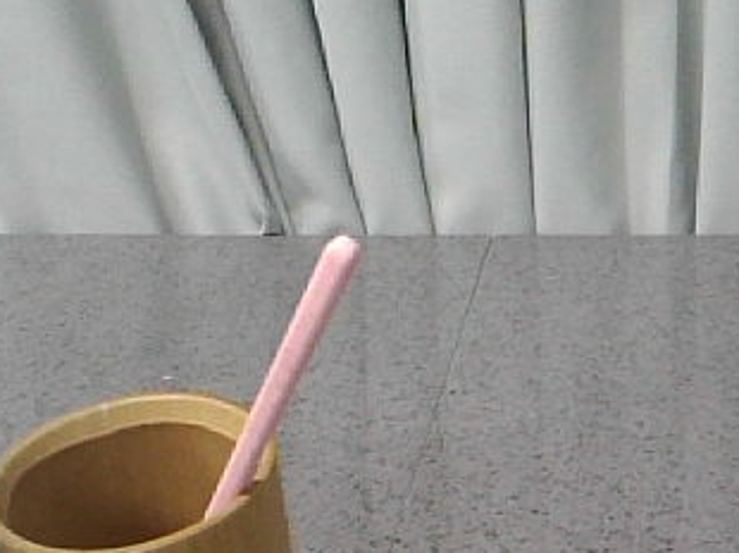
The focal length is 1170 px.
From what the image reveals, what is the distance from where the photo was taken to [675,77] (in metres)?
0.742

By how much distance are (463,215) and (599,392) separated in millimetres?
233

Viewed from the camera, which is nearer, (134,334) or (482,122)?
(134,334)

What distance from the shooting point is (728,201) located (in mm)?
760

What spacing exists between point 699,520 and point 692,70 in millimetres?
351

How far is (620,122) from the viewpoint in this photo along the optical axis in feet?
2.515

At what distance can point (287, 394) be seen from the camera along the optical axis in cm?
31.1

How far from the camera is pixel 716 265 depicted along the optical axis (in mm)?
725

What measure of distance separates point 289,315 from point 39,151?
0.824ft

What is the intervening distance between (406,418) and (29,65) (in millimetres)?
396

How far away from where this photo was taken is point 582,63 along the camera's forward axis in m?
0.742

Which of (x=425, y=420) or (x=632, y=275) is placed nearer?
(x=425, y=420)

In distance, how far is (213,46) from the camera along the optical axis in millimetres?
785

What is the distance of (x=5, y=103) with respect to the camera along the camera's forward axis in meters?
0.844

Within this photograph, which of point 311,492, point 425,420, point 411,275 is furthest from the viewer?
point 411,275

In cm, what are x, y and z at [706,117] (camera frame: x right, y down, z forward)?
(21.7, -10.2, 74.1)

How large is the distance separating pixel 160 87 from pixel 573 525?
0.470 m

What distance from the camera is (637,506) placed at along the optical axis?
0.511 m

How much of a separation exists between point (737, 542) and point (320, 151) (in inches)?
16.67

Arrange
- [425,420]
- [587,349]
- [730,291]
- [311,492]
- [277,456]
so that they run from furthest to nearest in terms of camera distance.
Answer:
[730,291], [587,349], [425,420], [311,492], [277,456]

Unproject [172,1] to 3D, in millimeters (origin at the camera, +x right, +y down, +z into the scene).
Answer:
(-122, -172, 762)

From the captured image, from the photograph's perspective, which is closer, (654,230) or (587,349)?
(587,349)

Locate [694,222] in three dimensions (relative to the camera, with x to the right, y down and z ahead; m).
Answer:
(0.219, -0.037, 0.776)
